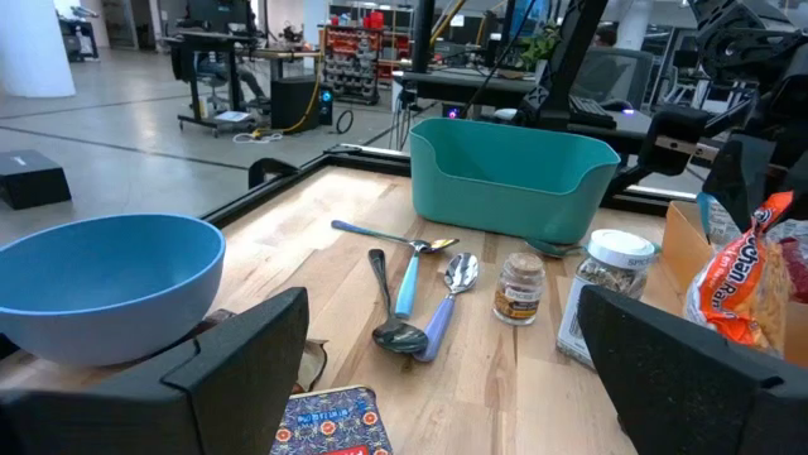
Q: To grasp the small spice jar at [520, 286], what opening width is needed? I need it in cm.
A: 4 cm
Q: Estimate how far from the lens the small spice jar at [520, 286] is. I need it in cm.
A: 36 cm
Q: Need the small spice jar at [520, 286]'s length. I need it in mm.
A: 65 mm
